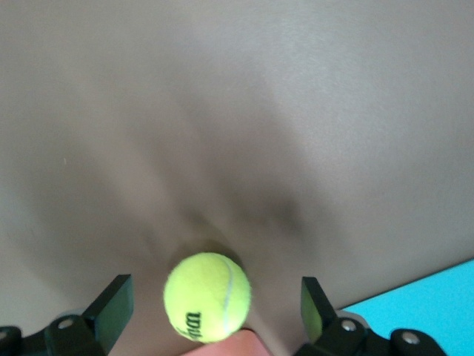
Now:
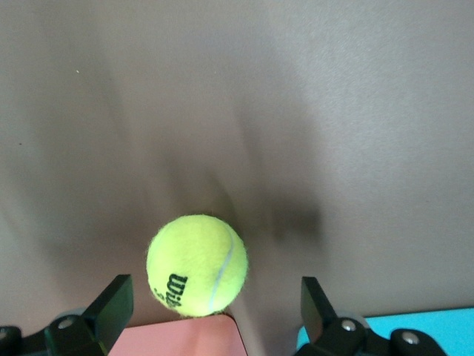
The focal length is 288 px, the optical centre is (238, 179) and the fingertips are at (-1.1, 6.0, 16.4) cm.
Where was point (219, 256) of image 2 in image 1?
[221, 288]
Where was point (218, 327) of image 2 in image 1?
[241, 343]
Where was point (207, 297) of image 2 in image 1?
[221, 324]
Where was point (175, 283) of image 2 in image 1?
[192, 320]
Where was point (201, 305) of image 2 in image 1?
[218, 332]
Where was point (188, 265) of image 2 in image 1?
[198, 302]
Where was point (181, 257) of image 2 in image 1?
[191, 297]
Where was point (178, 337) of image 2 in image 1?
out of view
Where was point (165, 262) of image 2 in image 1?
[180, 305]
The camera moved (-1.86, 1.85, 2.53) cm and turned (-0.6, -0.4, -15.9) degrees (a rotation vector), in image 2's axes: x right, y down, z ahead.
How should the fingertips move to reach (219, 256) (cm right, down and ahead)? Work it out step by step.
Match in image 1: (221, 288)
Lens distortion: small
Corrected for the turn = (221, 288) rotated by (0.6, 0.4, 15.9) degrees = (194, 276)
Disparity in x = 194 − 219 = -25 px
Pixels from centre = 194 − 238 = -44 px
Depth = (focal length × move right − pixels from centre × move ahead) ÷ disparity = (288 × (-1.86) − (-44) × 2.53) ÷ (-25) = (-535.68 − (-111.32)) ÷ (-25) = -424.36 ÷ (-25) = 17.0 cm
Right of the camera = (x − centre x) × depth ÷ focal length = (219 − 238) × 17.0 ÷ 288 = -1.1 cm
Down from the camera = (y − centre y) × depth ÷ focal length = (256 − 179) × 17.0 ÷ 288 = 4.5 cm
Offset = (right, down, depth) − fingertips = (-1.1, 4.5, 17.0) − (-1.1, 6.0, 16.4) = (0.0, -1.5, 0.6) cm
Between the fingers? maybe
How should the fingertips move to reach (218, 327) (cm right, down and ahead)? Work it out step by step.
Match in image 1: (241, 343)
Lens distortion: small
Corrected for the turn = (241, 343) rotated by (0.6, 0.4, 15.9) degrees = (199, 334)
Disparity in x = 199 − 218 = -19 px
Pixels from centre = 199 − 238 = -39 px
Depth = (focal length × move right − pixels from centre × move ahead) ÷ disparity = (288 × (-1.86) − (-39) × 2.53) ÷ (-19) = (-535.68 − (-98.67)) ÷ (-19) = -437.01 ÷ (-19) = 23.0 cm
Right of the camera ≈ -1.6 cm
Down from the camera ≈ 12.0 cm
Offset = (right, down, depth) − fingertips = (-1.6, 12.0, 23.0) − (-1.1, 6.0, 16.4) = (-0.5, 6.0, 6.6) cm
Between the fingers? no
